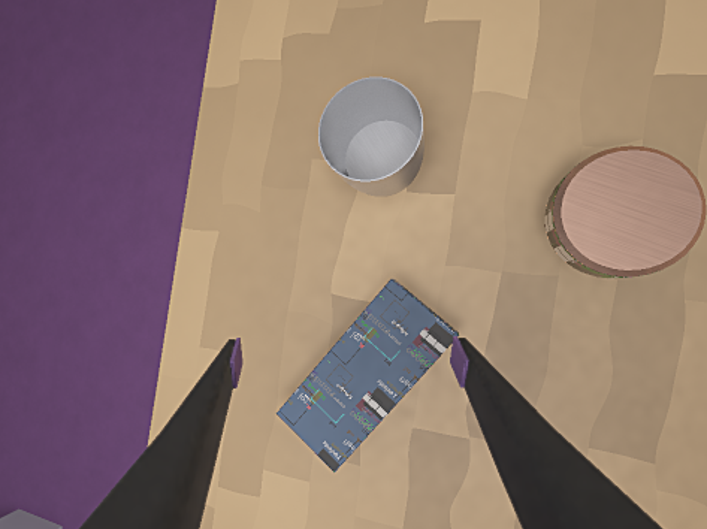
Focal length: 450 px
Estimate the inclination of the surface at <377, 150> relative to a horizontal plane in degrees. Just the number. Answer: 0
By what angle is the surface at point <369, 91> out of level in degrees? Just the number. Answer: 89
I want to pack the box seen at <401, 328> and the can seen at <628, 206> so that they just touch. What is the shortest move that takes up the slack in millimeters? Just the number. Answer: 90
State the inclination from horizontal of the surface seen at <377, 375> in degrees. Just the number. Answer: 0
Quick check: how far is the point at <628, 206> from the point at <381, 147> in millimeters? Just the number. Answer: 174
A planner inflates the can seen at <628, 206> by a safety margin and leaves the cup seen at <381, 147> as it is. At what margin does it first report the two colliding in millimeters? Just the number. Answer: 93
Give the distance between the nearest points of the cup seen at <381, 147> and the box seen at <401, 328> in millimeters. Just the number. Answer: 64
